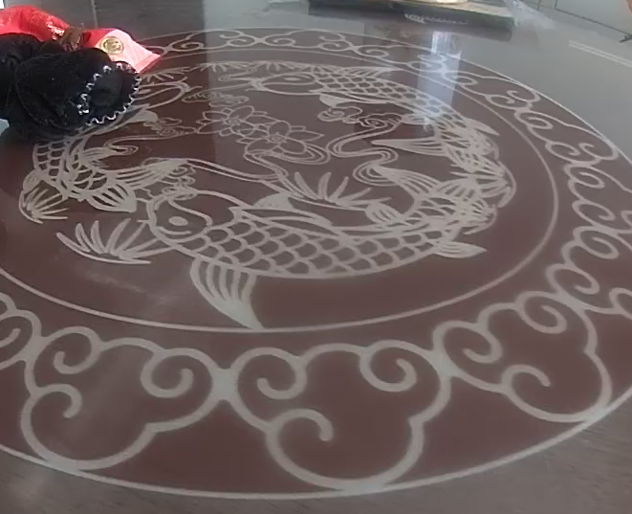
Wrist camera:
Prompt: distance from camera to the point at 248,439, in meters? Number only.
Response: 0.13

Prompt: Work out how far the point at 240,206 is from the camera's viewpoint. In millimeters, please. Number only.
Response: 210

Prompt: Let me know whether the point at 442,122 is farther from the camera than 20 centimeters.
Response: Yes

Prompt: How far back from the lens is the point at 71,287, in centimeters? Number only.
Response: 18

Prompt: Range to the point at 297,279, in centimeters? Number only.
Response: 18

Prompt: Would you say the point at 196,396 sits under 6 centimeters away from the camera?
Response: No

